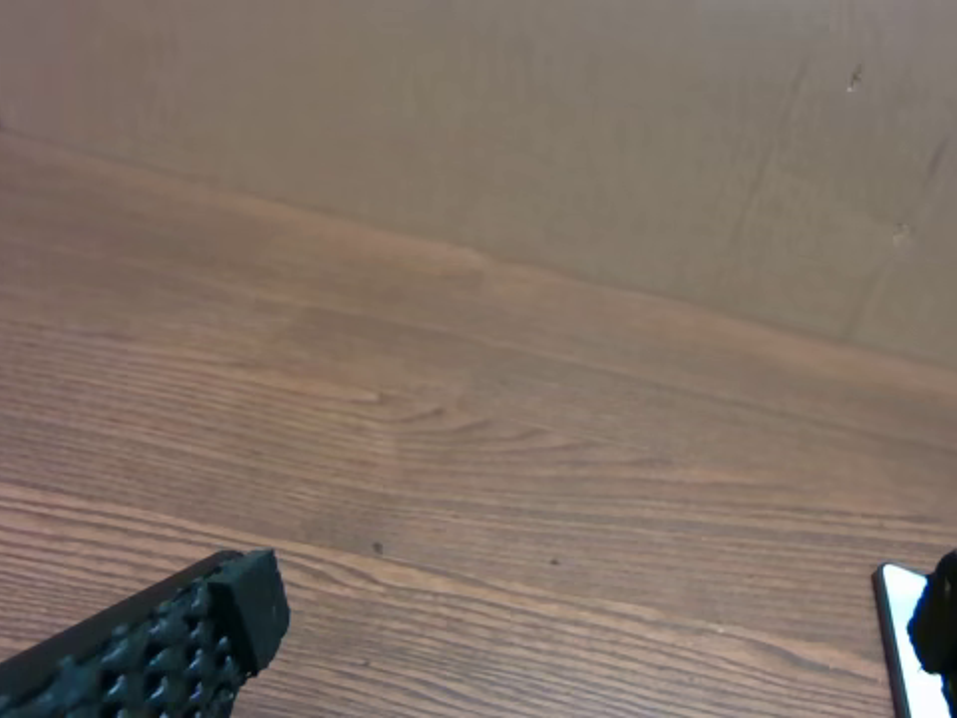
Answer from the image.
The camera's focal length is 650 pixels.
the phone @ 900,585 separation from fingertips	12.7 inches
